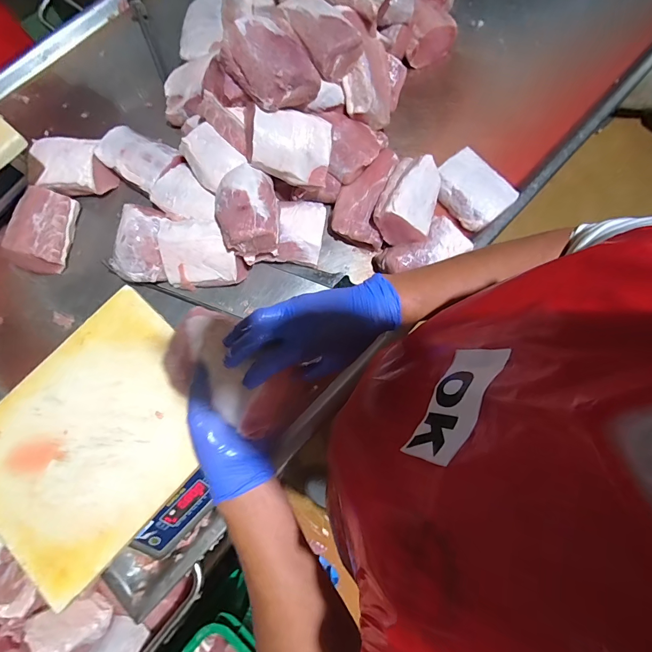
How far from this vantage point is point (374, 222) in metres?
0.691

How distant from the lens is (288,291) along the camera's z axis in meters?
0.724

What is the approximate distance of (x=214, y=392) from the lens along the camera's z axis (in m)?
0.399

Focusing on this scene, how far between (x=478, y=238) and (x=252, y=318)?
561mm

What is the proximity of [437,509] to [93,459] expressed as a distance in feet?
1.762

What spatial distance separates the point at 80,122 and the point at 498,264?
100.8cm

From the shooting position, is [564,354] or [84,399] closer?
[564,354]

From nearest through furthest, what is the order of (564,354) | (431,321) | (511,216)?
(564,354) → (431,321) → (511,216)

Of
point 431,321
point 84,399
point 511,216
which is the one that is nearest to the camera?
point 431,321

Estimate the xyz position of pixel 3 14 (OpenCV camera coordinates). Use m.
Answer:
(-0.791, -0.764, 0.871)

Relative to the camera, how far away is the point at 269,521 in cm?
36.6

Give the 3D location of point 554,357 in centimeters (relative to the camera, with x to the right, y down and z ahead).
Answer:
(14.1, 1.9, 21.9)

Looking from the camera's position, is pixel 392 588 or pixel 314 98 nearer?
pixel 392 588

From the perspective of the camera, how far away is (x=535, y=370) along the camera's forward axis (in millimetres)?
219

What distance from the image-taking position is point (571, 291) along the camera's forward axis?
0.249m

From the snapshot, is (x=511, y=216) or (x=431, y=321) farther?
(x=511, y=216)

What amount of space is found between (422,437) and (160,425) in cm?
43.4

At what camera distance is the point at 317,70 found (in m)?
0.652

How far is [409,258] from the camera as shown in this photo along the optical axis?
675 mm

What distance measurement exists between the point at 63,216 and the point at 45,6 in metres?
1.026

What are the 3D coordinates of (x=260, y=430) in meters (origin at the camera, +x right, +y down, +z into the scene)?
(-0.076, 0.120, 0.407)

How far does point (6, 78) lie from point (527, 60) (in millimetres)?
1479

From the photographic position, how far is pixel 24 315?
73.2 centimetres
